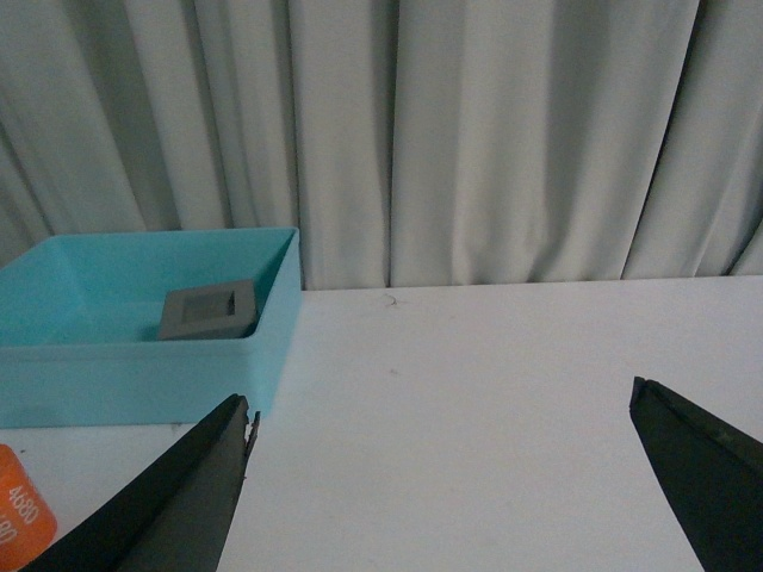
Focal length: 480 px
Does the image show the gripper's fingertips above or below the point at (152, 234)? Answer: below
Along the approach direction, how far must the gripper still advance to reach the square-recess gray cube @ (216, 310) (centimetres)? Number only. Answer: 32.9
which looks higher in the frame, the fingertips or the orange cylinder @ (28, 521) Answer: the fingertips
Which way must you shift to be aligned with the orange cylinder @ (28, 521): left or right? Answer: left
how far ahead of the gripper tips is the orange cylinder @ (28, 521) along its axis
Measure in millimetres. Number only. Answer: 128
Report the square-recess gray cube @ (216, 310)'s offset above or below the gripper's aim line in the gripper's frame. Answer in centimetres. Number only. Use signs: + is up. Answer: -18.7
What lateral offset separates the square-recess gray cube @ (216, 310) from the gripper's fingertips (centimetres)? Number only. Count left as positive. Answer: +17.6
